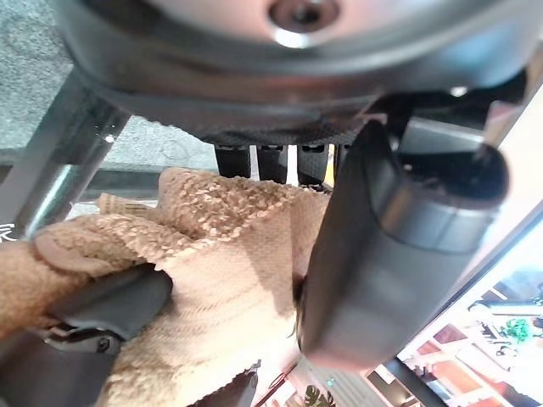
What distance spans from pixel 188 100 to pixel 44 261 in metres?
0.076

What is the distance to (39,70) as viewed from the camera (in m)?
0.409

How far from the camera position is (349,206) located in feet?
0.200

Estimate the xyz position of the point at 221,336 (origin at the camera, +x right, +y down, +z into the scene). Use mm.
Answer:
(-23, 44, 94)

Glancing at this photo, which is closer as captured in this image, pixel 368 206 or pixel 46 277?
pixel 368 206

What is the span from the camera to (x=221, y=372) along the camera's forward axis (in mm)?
99

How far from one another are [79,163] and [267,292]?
0.244m

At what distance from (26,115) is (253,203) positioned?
55.2 cm

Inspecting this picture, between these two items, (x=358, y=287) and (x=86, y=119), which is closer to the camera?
(x=358, y=287)

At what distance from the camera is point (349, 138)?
78mm

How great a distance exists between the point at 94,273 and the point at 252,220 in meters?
0.056

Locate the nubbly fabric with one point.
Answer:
(211,272)

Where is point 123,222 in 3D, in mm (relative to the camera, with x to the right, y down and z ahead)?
(-58, 3, 94)

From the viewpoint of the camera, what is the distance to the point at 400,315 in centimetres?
6.6

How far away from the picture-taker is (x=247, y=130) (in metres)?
0.073

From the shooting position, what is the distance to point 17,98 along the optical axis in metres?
0.403

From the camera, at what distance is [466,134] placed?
0.050 metres
